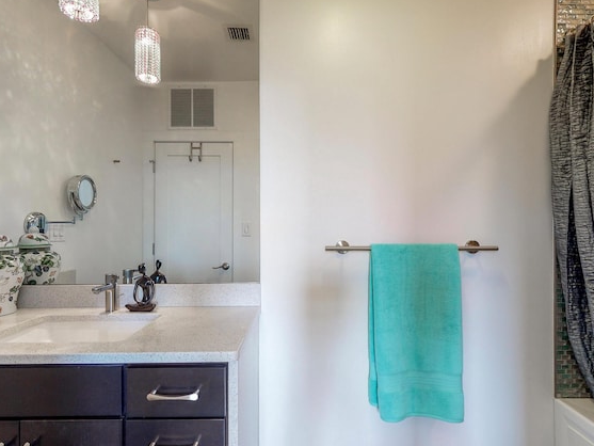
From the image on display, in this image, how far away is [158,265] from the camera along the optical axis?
137 cm

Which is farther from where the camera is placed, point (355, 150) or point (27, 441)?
point (355, 150)

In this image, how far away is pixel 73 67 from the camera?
142 centimetres

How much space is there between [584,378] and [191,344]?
59.6 inches

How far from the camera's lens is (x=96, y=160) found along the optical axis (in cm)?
142

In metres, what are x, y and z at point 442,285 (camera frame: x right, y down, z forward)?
(0.58, 0.25, 1.22)

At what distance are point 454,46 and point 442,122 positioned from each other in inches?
12.9

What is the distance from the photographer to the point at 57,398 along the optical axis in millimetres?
810

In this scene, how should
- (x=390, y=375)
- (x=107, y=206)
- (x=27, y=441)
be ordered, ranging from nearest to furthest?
(x=27, y=441) → (x=390, y=375) → (x=107, y=206)

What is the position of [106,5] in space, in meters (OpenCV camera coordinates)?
(-0.86, -0.98, 1.37)

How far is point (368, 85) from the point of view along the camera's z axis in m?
1.33

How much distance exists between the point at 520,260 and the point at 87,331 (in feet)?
6.02

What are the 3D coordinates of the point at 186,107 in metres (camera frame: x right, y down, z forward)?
(-0.51, -0.53, 1.40)

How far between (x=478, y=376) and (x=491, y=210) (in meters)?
0.72

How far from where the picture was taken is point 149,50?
52.7 inches

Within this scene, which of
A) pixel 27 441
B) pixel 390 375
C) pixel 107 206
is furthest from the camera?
pixel 107 206

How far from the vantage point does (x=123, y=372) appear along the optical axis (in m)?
0.82

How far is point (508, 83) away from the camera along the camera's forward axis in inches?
52.1

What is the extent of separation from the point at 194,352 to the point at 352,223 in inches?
31.8

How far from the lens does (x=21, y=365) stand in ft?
2.67

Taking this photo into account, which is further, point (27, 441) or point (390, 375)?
point (390, 375)

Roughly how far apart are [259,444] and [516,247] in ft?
4.64
